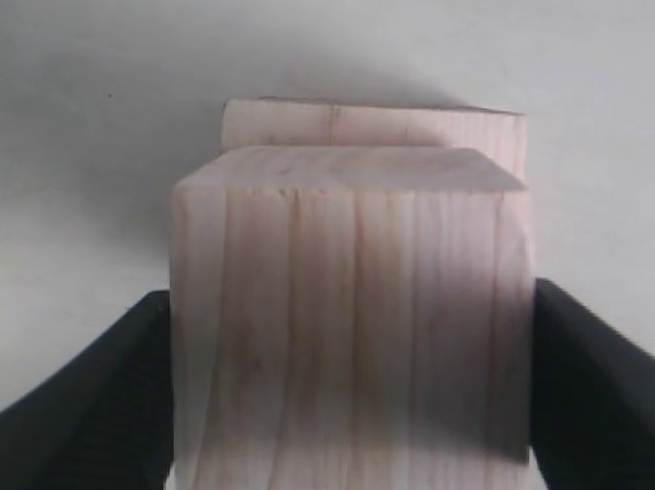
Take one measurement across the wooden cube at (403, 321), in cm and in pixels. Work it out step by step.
Physical size ≈ 5.8 cm
Endpoints: (174, 321), (531, 321)
Size in the image = 531 - 174 = 357 px
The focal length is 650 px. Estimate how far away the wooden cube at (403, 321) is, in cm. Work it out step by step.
Depth = focal length · physical size / size in the image = 650 · 5.8 / 357 = 10.6 cm
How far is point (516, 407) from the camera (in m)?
0.077
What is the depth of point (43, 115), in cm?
25.2
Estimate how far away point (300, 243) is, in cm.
10.5
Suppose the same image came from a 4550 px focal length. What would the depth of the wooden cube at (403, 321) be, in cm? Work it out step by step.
Depth = focal length · physical size / size in the image = 4550 · 5.8 / 357 = 73.9 cm
